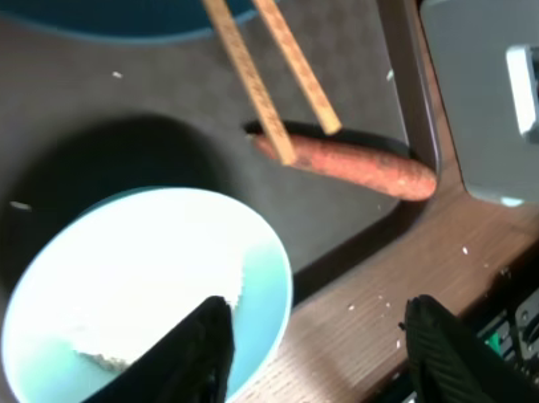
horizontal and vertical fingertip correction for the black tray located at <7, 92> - left 129 mm, up 21 mm
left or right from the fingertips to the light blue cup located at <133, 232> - left
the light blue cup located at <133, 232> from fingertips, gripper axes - left 88 mm, down 49 mm, forward 102 mm
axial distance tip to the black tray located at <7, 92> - 104 mm
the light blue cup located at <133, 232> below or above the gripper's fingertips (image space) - above
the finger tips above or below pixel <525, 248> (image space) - below
